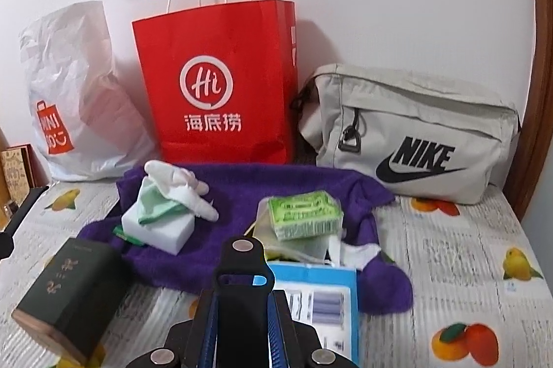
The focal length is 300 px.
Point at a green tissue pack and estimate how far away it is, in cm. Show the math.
Location: (309, 214)
Endpoints: (271, 220), (341, 210)
Apparent span = √((341 - 271)² + (220 - 210)²) = 71 px
Real span ≈ 7.6 cm
Depth = focal length · real span / apparent span = 300 · 7.6 / 71 = 32.1 cm
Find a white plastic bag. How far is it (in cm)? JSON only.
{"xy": [89, 132], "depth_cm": 43.5}
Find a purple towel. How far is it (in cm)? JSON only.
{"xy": [237, 187], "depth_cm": 45.4}
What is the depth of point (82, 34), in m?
0.352
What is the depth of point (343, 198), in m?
0.384
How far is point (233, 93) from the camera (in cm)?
41.2
